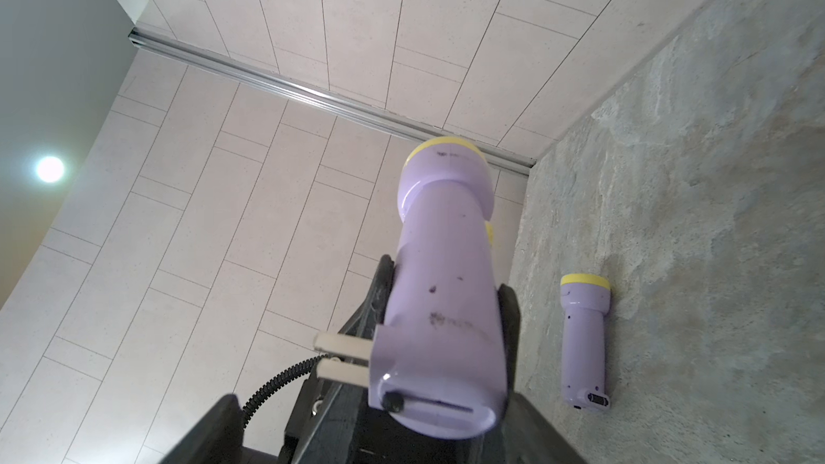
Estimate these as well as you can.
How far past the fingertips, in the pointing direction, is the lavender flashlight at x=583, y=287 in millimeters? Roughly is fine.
approximately 235 millimeters
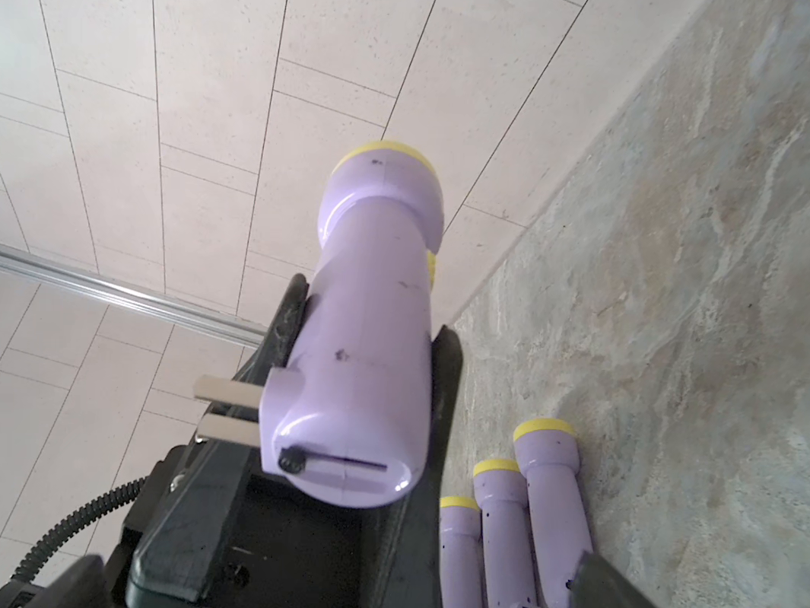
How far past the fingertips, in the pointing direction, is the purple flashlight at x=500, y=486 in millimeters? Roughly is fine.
approximately 264 millimeters
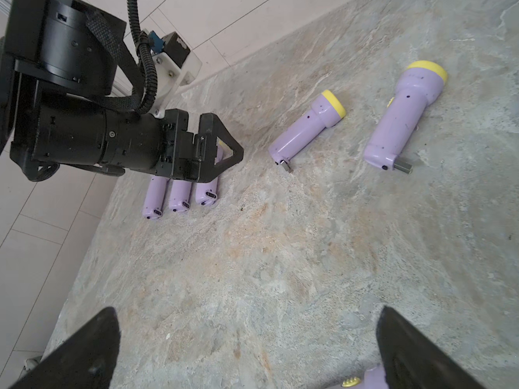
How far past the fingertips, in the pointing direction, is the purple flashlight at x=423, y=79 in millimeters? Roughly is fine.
approximately 245 millimeters
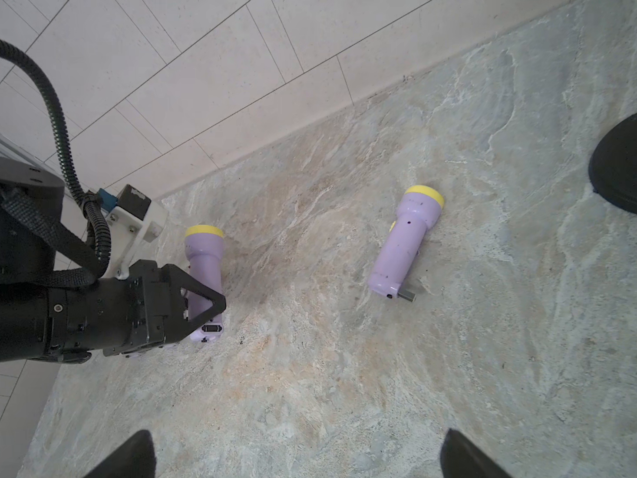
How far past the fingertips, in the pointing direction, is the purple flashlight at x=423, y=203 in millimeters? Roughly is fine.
approximately 268 millimeters
